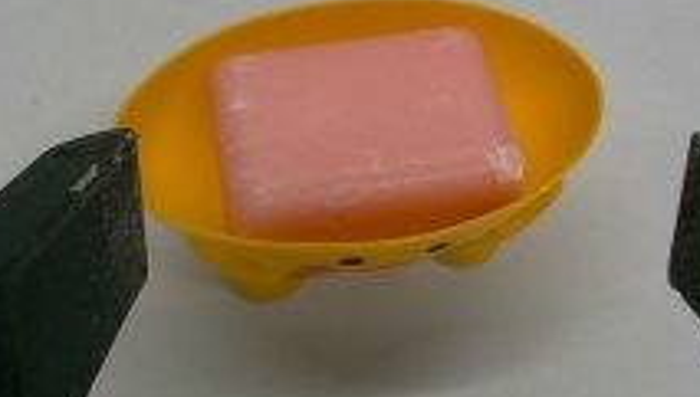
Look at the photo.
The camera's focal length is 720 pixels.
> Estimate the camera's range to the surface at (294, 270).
Depth: 181 millimetres.
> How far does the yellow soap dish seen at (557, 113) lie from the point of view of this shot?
The yellow soap dish seen at (557, 113) sits about 197 millimetres away.
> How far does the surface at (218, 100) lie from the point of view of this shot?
I'd estimate 186 millimetres.
